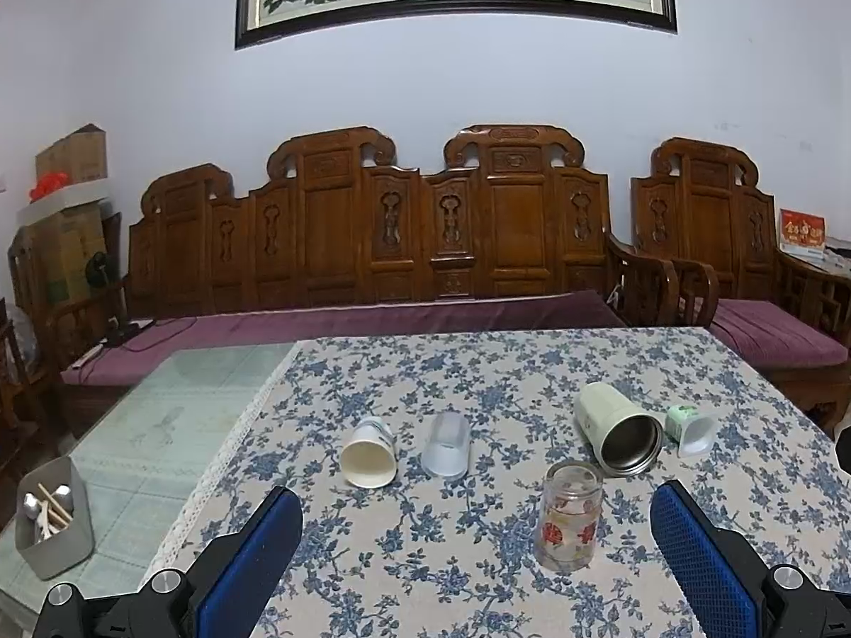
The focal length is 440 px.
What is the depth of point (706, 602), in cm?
7.7
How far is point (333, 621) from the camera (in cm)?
34.6
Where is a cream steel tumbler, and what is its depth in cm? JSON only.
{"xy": [619, 429], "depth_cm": 54.5}
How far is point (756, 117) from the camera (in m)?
1.396
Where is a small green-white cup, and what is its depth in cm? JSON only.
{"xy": [690, 429], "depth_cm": 55.1}
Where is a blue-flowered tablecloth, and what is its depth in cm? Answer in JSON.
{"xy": [479, 626], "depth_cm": 34.7}
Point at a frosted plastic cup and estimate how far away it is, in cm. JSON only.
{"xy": [448, 445], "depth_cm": 53.7}
